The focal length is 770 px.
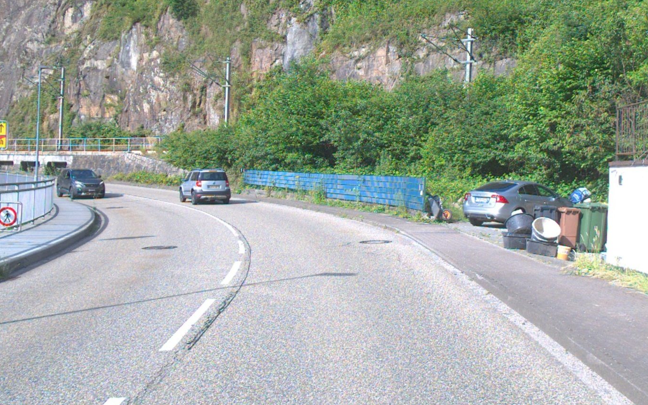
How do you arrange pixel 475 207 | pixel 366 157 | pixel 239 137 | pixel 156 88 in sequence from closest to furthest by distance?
pixel 475 207 < pixel 366 157 < pixel 239 137 < pixel 156 88

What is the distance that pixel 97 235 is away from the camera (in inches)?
882

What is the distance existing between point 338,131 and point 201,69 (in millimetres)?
34800

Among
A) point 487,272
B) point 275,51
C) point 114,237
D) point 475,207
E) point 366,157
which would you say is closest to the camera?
point 487,272

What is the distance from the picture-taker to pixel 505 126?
3267 cm

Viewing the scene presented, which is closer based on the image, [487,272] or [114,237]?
[487,272]

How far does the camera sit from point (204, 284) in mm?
11468

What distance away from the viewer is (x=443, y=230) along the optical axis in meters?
20.6

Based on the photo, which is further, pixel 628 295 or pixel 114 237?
pixel 114 237

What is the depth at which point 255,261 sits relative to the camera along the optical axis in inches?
569

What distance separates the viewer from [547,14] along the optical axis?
48.0 meters

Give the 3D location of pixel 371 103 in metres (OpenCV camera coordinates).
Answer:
(2.42, -4.81, 38.91)

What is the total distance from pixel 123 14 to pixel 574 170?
5390 cm

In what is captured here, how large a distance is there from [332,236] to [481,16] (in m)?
35.1

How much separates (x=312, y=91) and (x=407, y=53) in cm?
1497

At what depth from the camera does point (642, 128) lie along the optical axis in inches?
981

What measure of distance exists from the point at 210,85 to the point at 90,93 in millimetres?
17123

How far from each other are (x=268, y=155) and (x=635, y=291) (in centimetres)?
3376

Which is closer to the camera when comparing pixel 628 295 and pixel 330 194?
pixel 628 295

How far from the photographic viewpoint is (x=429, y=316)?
8667mm

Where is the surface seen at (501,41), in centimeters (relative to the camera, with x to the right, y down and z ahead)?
(1165, -1005, 4962)

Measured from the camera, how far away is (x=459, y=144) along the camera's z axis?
33.7 meters

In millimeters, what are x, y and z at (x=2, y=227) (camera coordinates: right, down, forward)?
(-7771, 574, 18891)
